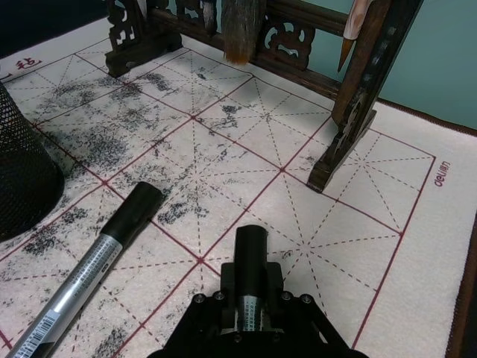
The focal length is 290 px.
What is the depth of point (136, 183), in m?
0.227
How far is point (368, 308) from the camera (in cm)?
17.3
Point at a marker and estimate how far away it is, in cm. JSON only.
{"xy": [143, 201], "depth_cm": 20.0}
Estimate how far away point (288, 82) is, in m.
0.326
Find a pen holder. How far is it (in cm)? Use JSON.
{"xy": [32, 180], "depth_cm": 19.1}
